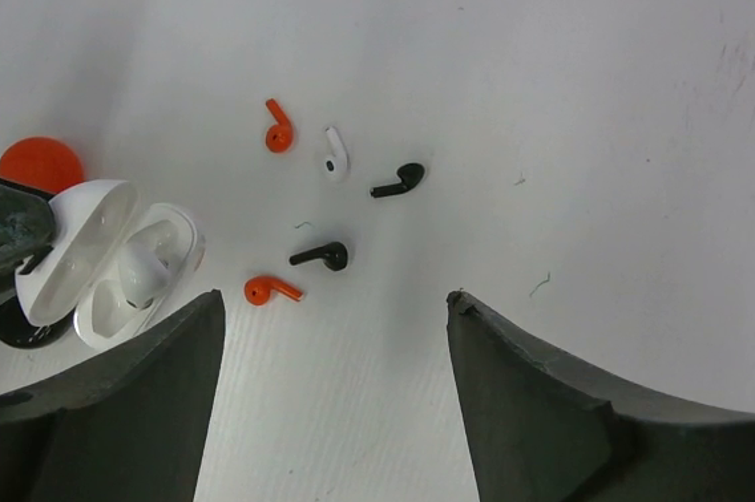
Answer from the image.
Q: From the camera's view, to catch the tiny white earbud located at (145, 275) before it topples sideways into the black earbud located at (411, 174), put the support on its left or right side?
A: right
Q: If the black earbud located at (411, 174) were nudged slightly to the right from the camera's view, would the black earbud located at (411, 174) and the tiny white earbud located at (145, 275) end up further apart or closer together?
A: further apart
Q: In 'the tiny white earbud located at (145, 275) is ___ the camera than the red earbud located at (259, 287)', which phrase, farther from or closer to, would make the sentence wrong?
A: farther from
